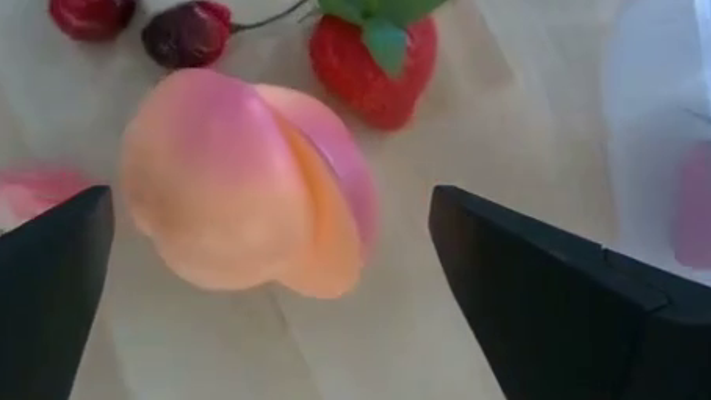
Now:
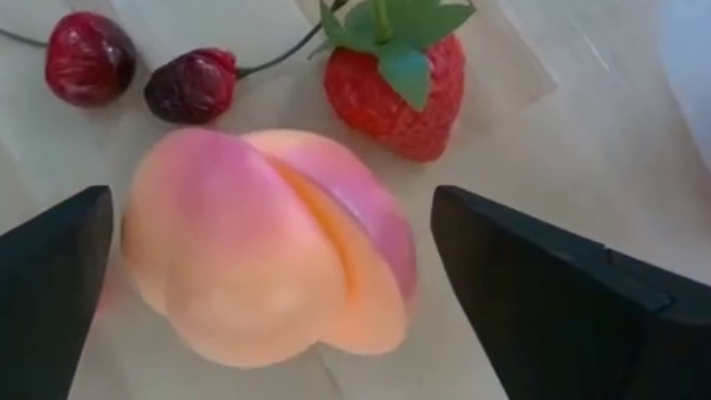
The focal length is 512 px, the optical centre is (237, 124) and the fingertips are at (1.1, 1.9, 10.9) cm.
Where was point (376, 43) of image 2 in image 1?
[362, 15]
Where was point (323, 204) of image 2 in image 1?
[308, 156]
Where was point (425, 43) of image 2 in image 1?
[405, 20]
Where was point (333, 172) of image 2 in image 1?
[320, 129]
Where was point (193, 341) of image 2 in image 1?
[172, 261]
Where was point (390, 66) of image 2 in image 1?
[372, 38]
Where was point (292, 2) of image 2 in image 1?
out of view
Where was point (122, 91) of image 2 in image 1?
[121, 30]
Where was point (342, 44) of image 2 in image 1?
[331, 12]
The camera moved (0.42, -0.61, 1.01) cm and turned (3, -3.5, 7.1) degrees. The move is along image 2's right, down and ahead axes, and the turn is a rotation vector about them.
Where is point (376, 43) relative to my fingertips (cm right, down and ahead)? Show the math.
In image 1: (362, 15)
Lens distortion: small
Corrected for the turn = (362, 15) rotated by (-3, 3.5, -7.1) degrees = (381, 25)
Disparity in y = 25 - 43 = -18 px
Pixels from centre = 25 - 124 = -99 px
Depth = (focal length · move down - pixels from centre · move ahead) / disparity = (512 · (-0.61) - (-99) · 1.01) / (-18) = (-312.32 - (-99.99)) / (-18) = -212.33 / (-18) = 11.8 cm
Right of the camera = (x - centre x) · depth / focal length = (376 - 237) · 11.8 / 512 = 3.2 cm
Down from the camera = (y - centre y) · depth / focal length = (43 - 124) · 11.8 / 512 = -1.9 cm
Offset = (right, down, depth) - fingertips = (3.2, -1.9, 11.8) - (1.1, 1.9, 10.9) = (2.1, -3.8, 0.9) cm
Would closing now pinch that exact spot? no
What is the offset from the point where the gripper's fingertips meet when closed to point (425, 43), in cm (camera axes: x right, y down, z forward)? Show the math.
In image 1: (405, 20)
Lens distortion: small
Corrected for the turn = (405, 20) rotated by (-3, 3.5, -7.1) degrees = (426, 24)
Disparity in y = 24 - 43 = -19 px
Pixels from centre = 24 - 124 = -100 px
Depth = (focal length · move down - pixels from centre · move ahead) / disparity = (512 · (-0.61) - (-100) · 1.01) / (-19) = (-312.32 - (-101)) / (-19) = -211.32 / (-19) = 11.1 cm
Right of the camera = (x - centre x) · depth / focal length = (425 - 237) · 11.1 / 512 = 4.1 cm
Down from the camera = (y - centre y) · depth / focal length = (43 - 124) · 11.1 / 512 = -1.8 cm
Offset = (right, down, depth) - fingertips = (4.1, -1.8, 11.1) - (1.1, 1.9, 10.9) = (3.0, -3.7, 0.2) cm
Would closing now pinch that exact spot? no
